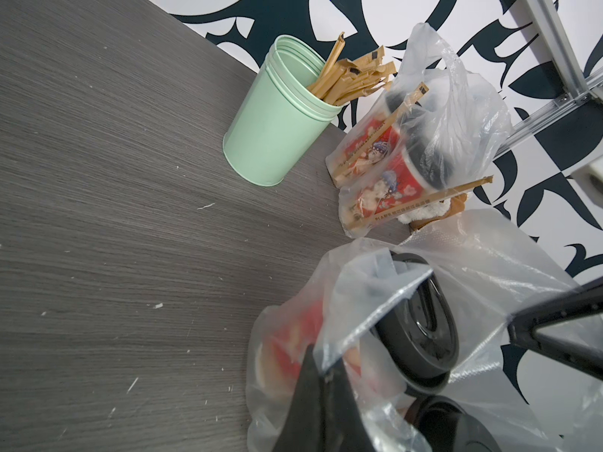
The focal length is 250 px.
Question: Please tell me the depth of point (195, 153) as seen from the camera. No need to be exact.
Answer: Around 34 cm

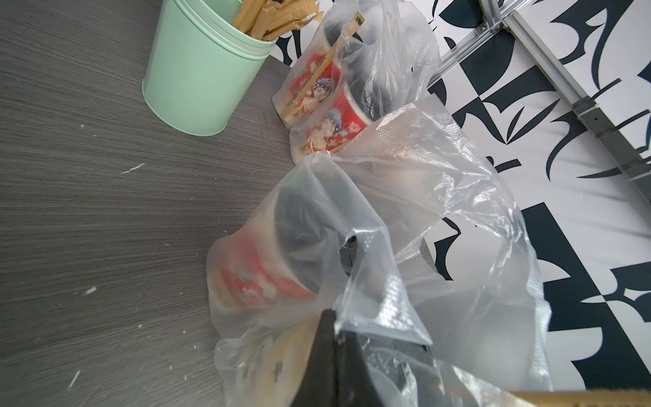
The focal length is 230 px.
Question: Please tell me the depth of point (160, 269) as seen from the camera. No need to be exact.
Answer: Around 22 cm

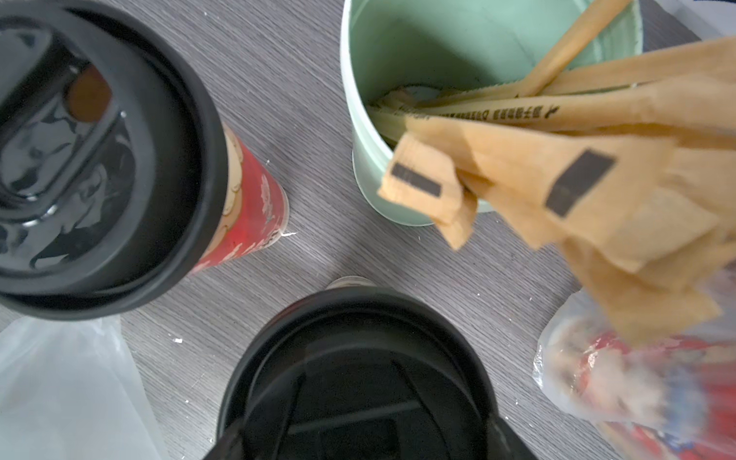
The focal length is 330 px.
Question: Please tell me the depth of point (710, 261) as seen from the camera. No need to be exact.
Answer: Around 5 cm

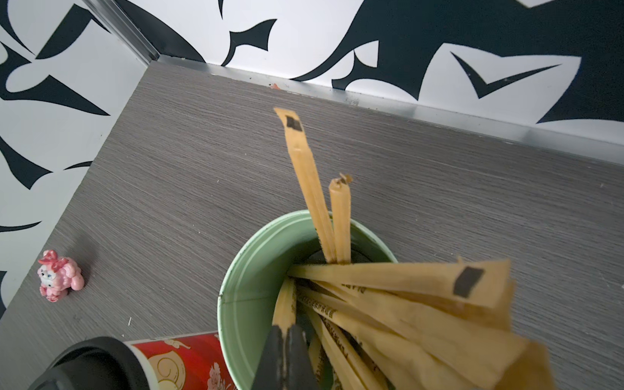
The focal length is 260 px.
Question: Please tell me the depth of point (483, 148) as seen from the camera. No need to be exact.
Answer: Around 30 cm

